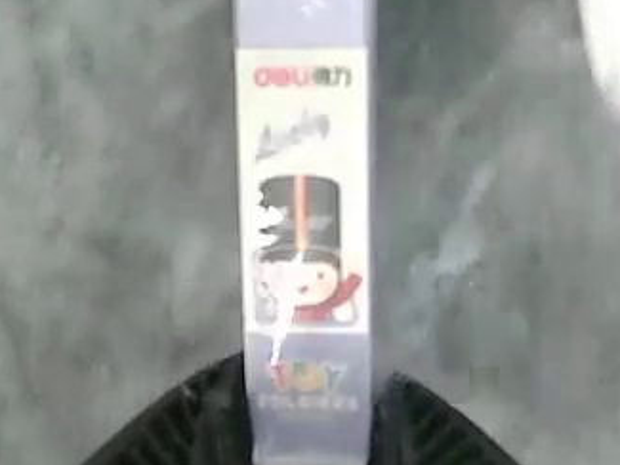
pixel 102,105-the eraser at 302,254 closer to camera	the eraser at 302,254
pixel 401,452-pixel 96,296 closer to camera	pixel 401,452
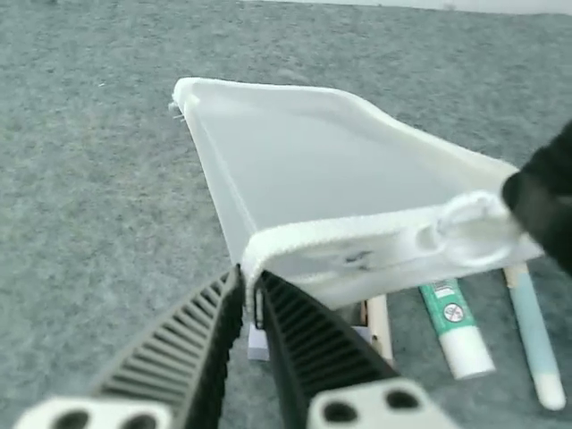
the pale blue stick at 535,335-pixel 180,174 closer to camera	the pale blue stick at 535,335
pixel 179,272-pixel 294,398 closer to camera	pixel 294,398
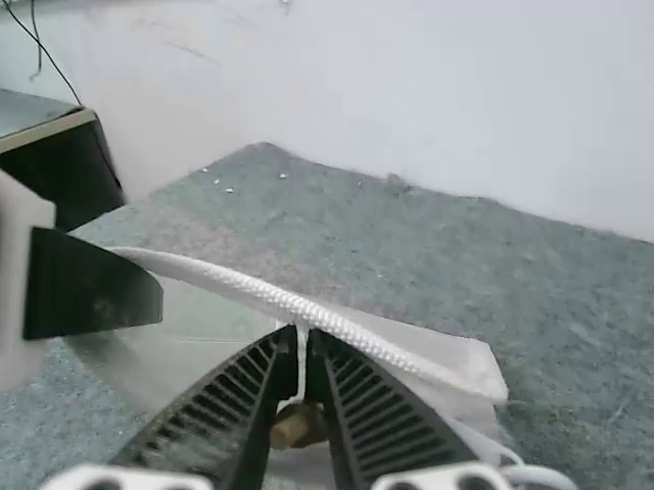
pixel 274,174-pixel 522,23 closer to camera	pixel 522,23
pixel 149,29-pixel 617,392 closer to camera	pixel 617,392
